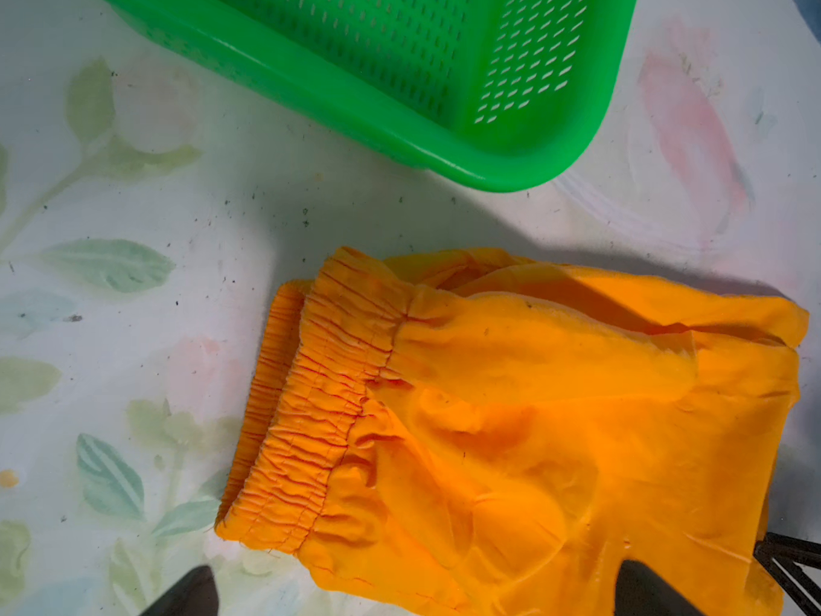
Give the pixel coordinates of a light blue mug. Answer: This photo doesn't show any light blue mug.
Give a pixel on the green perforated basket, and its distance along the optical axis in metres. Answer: x=509, y=175, 0.177 meters
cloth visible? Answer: Yep
